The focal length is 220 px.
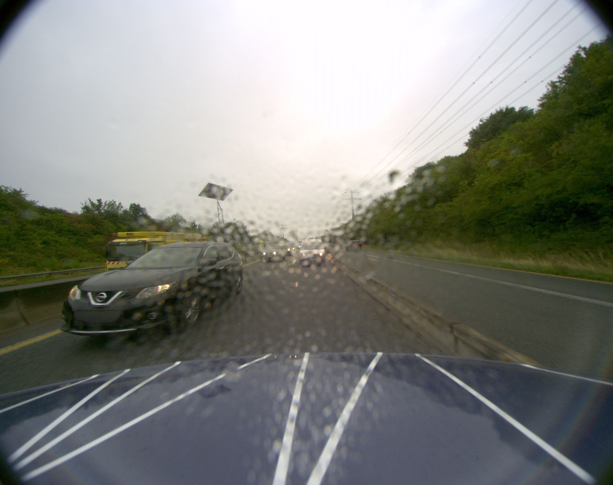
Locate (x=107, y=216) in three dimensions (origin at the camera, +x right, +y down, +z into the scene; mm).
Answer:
(-34866, -4999, 37444)

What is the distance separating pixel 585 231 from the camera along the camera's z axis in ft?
32.8

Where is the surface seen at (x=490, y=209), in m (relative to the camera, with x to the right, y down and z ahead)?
(12.19, -2.35, 14.37)

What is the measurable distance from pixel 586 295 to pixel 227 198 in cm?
2107

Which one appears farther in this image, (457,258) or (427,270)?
(457,258)

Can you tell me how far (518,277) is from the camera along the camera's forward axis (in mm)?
8392

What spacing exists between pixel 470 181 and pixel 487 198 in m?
7.56

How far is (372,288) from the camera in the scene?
568 cm

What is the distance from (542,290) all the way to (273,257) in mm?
14962

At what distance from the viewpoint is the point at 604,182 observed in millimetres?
9301

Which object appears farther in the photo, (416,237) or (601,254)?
(416,237)

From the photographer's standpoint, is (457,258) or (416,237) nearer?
(457,258)

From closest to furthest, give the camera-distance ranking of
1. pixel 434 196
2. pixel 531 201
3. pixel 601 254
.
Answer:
1. pixel 601 254
2. pixel 531 201
3. pixel 434 196

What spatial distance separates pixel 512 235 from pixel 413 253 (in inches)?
300

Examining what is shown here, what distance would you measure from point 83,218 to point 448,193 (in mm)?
51247

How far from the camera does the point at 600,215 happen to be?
9448 mm

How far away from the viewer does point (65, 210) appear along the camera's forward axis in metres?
32.1

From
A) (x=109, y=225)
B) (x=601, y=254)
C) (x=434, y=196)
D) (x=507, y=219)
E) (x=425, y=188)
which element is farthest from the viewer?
(x=109, y=225)

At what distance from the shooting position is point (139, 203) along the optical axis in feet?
148

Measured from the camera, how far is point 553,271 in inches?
336

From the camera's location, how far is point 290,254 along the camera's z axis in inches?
1068

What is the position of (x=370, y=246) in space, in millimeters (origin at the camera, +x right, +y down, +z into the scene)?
(11316, 334, 38492)

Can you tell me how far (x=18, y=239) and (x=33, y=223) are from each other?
4.68m
